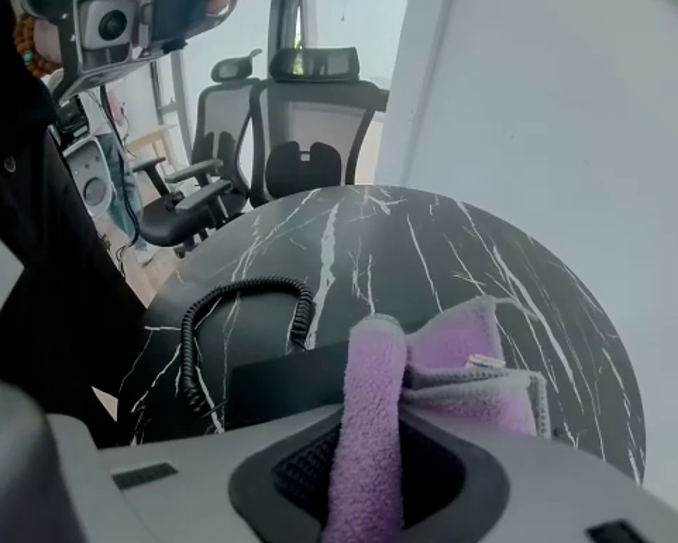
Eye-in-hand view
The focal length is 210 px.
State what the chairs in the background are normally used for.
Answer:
Sitting at a desk
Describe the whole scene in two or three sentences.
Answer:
A round, dark table with white marble-like veins holds a black coiled cord and a flat black object, and a fluffy purple cloth is held in front of it. Black mesh office chairs stand behind the table beside a pale wall. Someone in dark clothing is partly visible on the left.
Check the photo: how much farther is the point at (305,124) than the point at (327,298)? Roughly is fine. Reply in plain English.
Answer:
The distance from the camera to the point at (305,124) exceeds that to the point at (327,298) by 54 centimeters.
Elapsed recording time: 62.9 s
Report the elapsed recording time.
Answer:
The elapsed recording time is 62.9 seconds.
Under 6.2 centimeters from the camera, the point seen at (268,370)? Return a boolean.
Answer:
False
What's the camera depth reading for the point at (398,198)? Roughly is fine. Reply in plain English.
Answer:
Seen from the camera, the point at (398,198) lies at a depth of 46 centimeters.
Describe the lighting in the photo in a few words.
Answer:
Pale indoor light, brighter at the back
